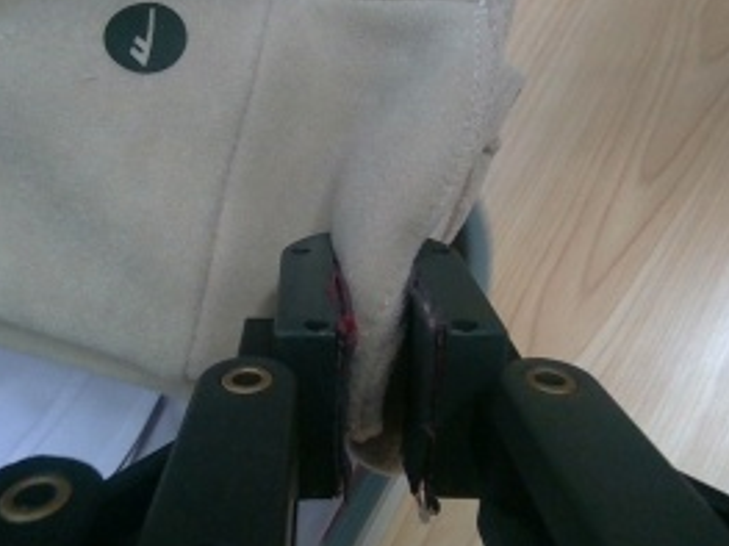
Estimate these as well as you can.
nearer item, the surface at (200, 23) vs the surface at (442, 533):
The surface at (200, 23)
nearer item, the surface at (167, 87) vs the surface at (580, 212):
The surface at (167, 87)
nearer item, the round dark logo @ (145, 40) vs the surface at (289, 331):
The surface at (289, 331)
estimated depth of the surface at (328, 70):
12.6 cm
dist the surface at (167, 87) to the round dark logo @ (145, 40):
1.6 cm
